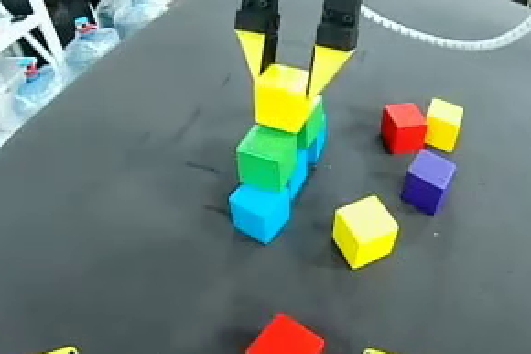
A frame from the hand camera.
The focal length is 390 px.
* **the green cube at (266, 151) est. width (metres):** 0.037
